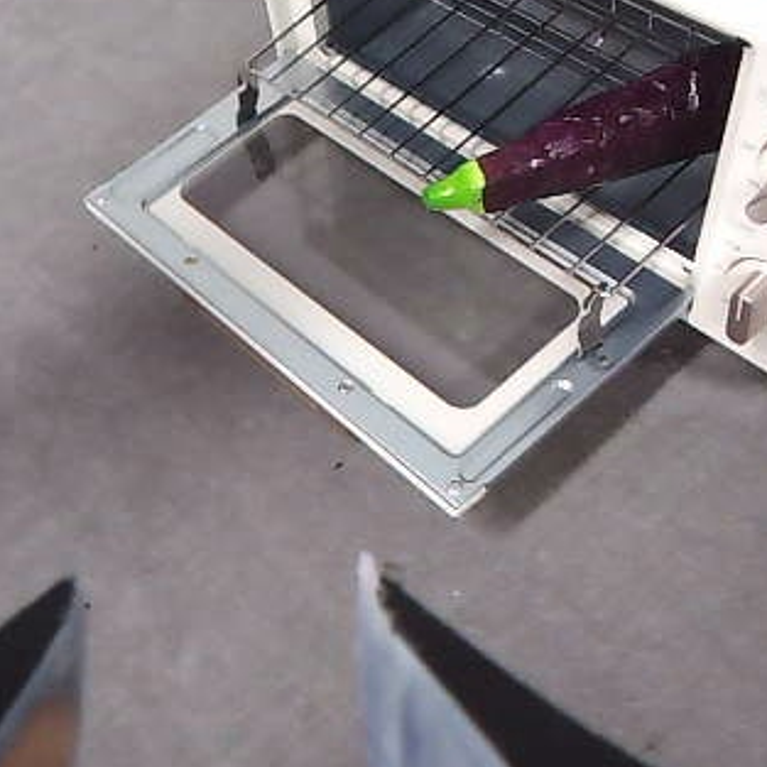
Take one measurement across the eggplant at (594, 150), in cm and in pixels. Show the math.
Actual size ≈ 3.8 cm
Edges: (574, 103), (607, 180)
Size in the image = √((607 - 574)² + (180 - 103)²) = 84 px
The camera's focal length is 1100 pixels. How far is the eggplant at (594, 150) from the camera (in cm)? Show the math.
Distance = focal length · actual size / size in the image = 1100 · 3.8 / 84 = 49.8 cm
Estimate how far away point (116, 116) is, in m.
0.725
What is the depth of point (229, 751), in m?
0.494
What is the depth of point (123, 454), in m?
0.587
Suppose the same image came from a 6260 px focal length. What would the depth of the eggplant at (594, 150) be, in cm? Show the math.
Distance = focal length · actual size / size in the image = 6260 · 3.8 / 84 = 283.2 cm
